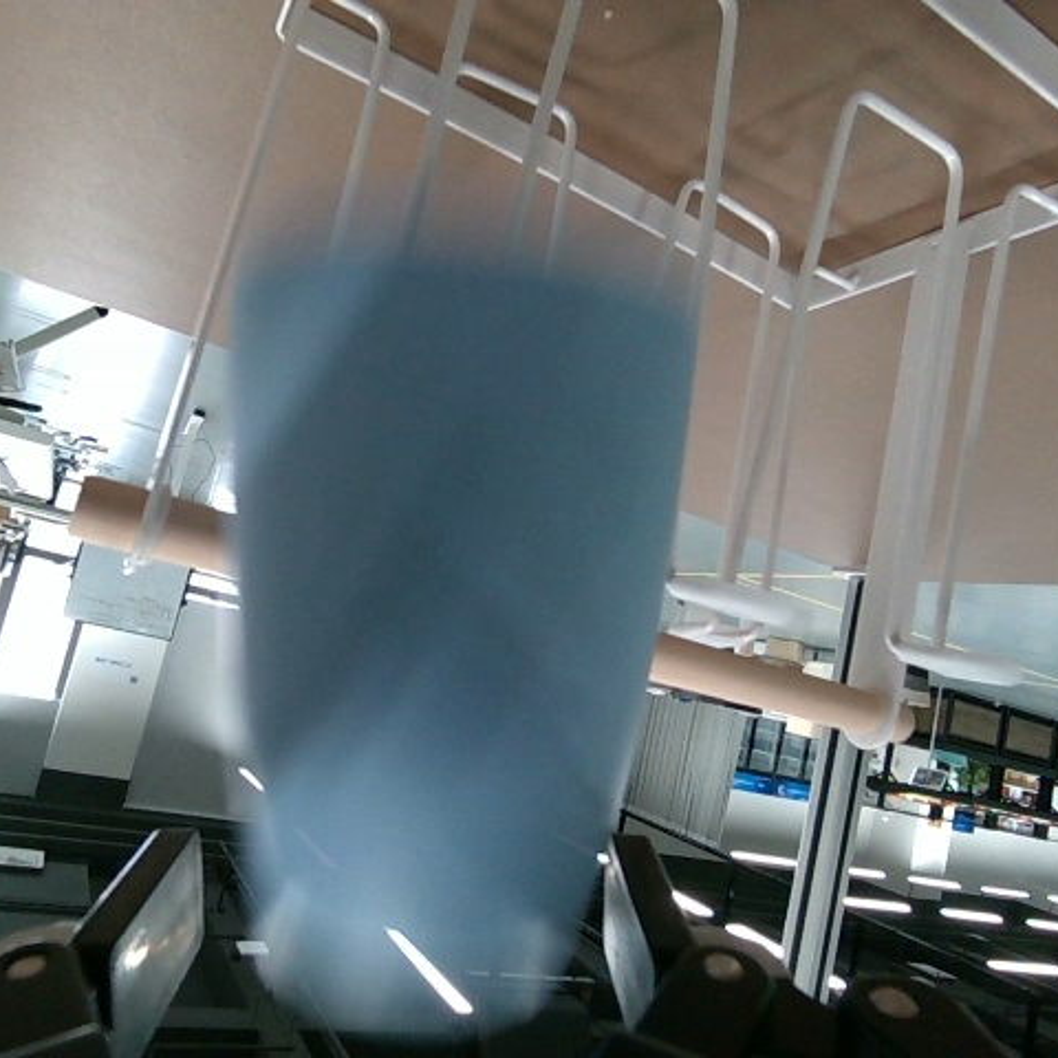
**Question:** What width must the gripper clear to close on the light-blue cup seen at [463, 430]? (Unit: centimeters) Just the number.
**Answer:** 6.3

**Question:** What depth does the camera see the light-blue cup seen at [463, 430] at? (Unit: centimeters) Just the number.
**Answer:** 12.9

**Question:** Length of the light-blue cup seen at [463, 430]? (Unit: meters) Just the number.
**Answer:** 0.112

